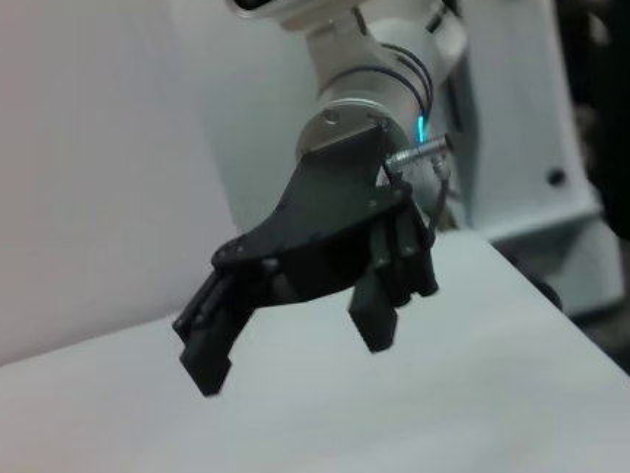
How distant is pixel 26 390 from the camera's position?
0.71 metres

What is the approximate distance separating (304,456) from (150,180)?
1.067 feet

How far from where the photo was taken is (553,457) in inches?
17.78

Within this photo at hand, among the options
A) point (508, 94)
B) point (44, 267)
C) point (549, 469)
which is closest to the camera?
point (549, 469)

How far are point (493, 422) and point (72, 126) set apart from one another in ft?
1.40

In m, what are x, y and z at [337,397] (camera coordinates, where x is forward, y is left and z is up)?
(0.569, -0.015, -0.104)

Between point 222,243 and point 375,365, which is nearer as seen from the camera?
point 375,365

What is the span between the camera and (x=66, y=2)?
27.78 inches

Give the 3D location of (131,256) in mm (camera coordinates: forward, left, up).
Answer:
(761, 158, -17)

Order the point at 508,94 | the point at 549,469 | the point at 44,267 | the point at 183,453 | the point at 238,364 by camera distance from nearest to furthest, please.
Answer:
the point at 549,469 < the point at 183,453 < the point at 238,364 < the point at 44,267 < the point at 508,94

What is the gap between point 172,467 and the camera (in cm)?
53.3

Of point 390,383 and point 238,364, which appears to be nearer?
point 390,383

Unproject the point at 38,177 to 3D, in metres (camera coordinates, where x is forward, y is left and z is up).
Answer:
(0.735, 0.230, 0.049)

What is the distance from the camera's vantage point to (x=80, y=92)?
72.4cm

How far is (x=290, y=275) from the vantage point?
337 millimetres

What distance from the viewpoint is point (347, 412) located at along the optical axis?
0.55 metres

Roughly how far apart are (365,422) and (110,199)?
1.085 feet

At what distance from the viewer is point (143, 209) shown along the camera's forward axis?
754mm

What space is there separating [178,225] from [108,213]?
6.0cm

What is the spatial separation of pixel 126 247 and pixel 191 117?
125mm

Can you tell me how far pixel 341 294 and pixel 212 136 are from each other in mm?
173

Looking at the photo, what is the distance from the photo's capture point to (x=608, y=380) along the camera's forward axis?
51.0 centimetres

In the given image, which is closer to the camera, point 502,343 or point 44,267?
point 502,343
